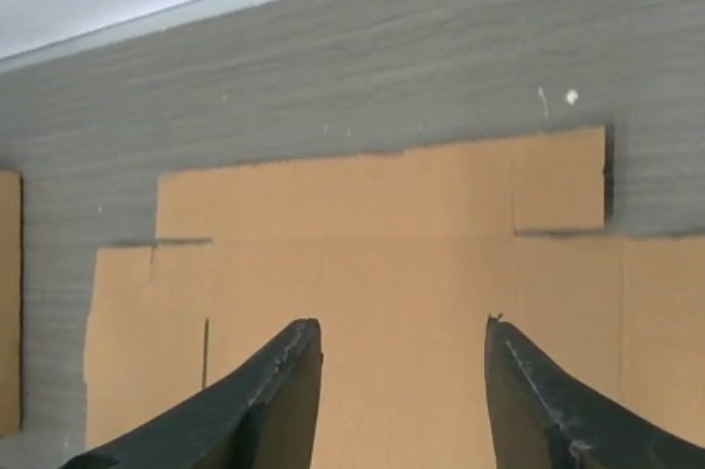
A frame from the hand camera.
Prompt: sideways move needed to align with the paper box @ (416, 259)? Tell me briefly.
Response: 9 millimetres to the right, more or less.

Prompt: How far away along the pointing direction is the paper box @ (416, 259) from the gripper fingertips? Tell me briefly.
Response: 192 millimetres in the pointing direction.

